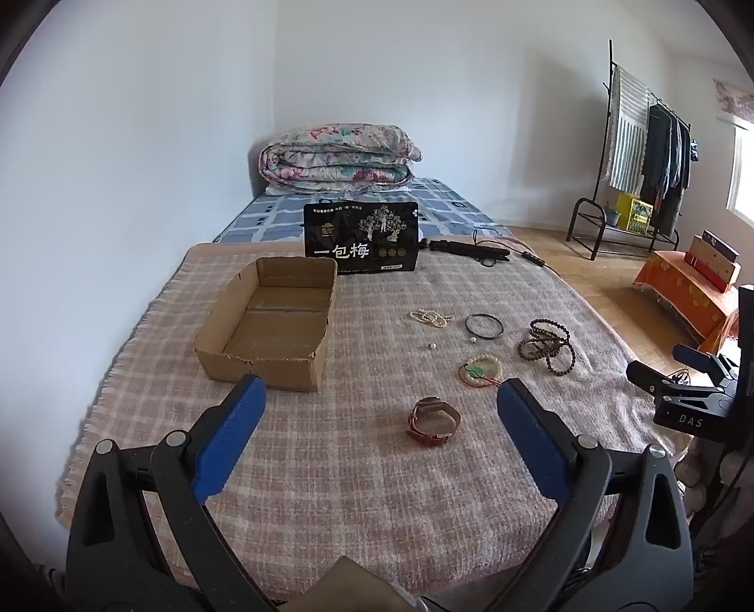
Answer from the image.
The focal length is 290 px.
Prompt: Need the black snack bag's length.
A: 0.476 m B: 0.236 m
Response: B

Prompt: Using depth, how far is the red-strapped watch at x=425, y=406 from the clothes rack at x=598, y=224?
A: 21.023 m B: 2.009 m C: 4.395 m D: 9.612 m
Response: B

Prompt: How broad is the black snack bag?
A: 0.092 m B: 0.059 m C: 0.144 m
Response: C

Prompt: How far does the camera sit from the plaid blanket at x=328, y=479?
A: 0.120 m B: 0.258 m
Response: B

